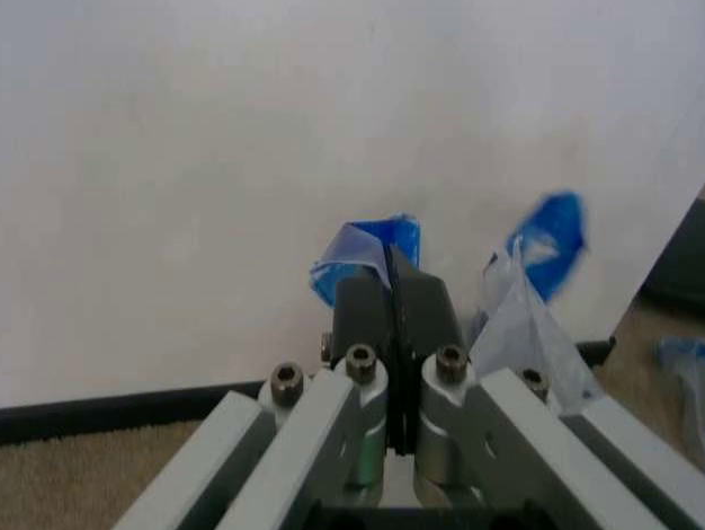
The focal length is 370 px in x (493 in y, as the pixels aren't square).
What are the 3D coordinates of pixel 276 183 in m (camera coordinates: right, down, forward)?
(-0.080, -0.064, 0.383)

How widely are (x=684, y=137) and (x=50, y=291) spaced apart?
787mm

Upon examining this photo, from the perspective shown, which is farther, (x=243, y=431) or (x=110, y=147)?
(x=110, y=147)

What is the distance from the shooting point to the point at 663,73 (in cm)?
43.2

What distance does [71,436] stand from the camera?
492 mm

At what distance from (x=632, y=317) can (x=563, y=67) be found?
2.193 feet

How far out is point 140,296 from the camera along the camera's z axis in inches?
16.16

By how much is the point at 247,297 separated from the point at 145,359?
144 mm

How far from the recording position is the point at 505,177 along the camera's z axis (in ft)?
1.475

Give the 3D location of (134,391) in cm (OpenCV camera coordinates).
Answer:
(-28.7, 12.5, 47.8)

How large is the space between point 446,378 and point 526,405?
20 millimetres

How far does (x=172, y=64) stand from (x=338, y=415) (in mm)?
318

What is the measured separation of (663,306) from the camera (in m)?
0.886

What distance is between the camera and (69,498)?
0.456m

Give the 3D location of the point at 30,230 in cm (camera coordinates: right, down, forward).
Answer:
(-31.0, -2.5, 34.9)

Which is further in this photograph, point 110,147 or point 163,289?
point 163,289

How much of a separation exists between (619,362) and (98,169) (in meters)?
0.939

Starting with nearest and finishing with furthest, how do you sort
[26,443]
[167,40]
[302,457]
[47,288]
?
[302,457], [167,40], [47,288], [26,443]

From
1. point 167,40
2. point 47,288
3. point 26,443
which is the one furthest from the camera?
point 26,443

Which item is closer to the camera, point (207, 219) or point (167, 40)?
point (167, 40)

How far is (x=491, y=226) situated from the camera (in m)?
0.483

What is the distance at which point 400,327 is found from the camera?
0.105 m

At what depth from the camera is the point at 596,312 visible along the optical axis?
2.117ft
